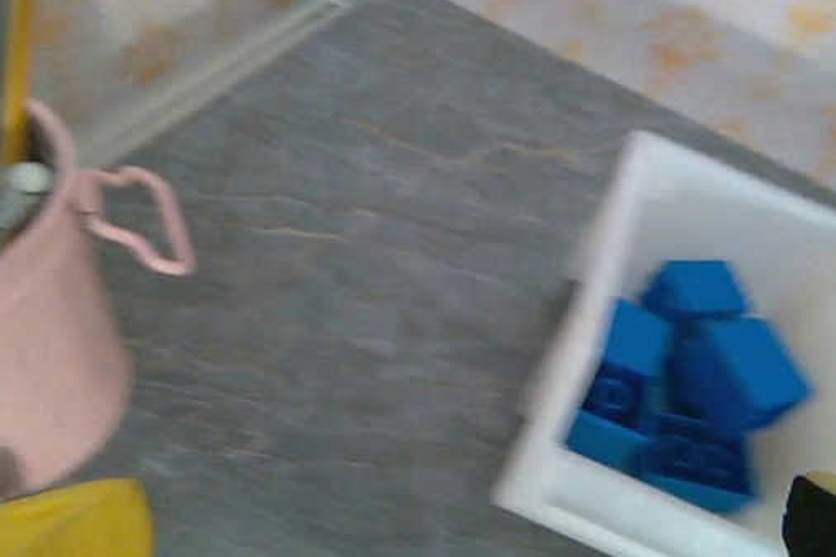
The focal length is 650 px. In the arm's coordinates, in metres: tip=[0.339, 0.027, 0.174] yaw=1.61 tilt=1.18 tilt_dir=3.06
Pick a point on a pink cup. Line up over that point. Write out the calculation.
Pink cup: pixel (9, 352)
Spot straight below the gripper: below the picture
Error right in the picture ≈ -0.107 m
Error up in the picture ≈ 0.066 m
Picture right, in the arm's axes = (cos(yaw), sin(yaw)) = (cos(1.61), sin(1.61)) = (-0.039, 0.999)
Picture up, in the arm's axes = (-sin(yaw), cos(yaw)) = (-0.999, -0.039)
Move = error right × picture right + error up × picture up = -0.107 × (-0.039, 0.999) + 0.066 × (-0.999, -0.039) = (-0.062, -0.109) m
New position = tip + move = (0.339, 0.027) + (-0.062, -0.109) = (0.277, -0.082) m
Length of the move = √((-0.062)² + (-0.109)²) = 0.125 m
Lined up before the move (within 0.02 m)? 0.125 ≥ 0.02, so no
